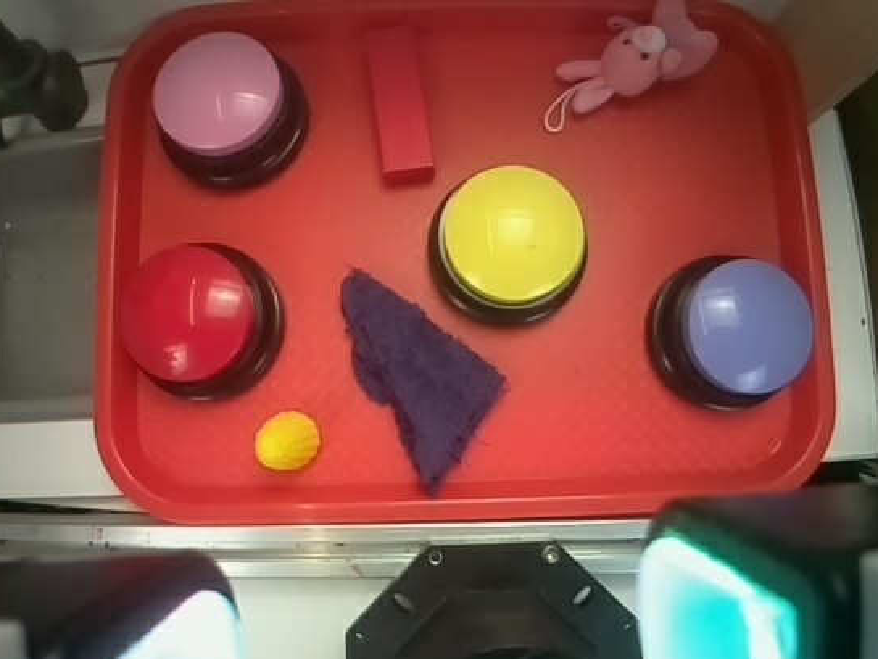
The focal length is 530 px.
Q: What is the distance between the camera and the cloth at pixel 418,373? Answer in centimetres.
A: Roughly 27.9 cm from the viewpoint.
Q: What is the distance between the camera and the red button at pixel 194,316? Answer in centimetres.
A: Roughly 26.4 cm from the viewpoint.
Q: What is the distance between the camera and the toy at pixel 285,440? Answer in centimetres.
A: Roughly 26.3 cm from the viewpoint.
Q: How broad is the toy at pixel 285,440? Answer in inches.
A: I'd put it at 1.4 in.
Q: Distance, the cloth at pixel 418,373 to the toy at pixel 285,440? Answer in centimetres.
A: Somewhere around 7.5 cm.
